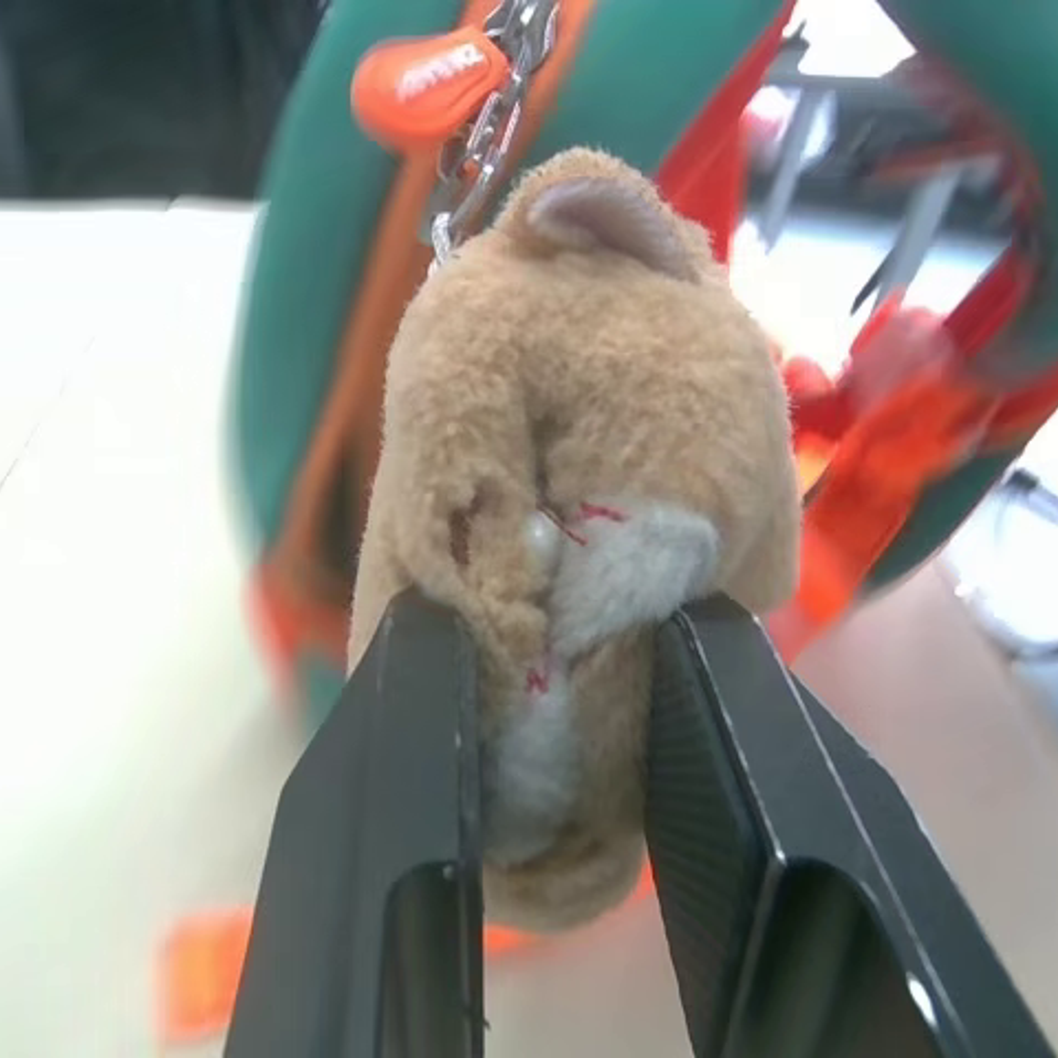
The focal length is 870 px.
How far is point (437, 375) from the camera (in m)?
0.082
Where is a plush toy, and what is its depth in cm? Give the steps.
Pixel: (591, 441)
Edges: (524, 928), (634, 167)
Span in pixels = √((634 − 524)² + (928 − 167)²) = 769 px
True span ≈ 7.8 cm
Distance from the camera = focal length × true span / span in pixels = 870 × 7.8 / 769 = 8.8 cm
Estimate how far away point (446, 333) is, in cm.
8.4
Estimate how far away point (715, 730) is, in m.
0.067
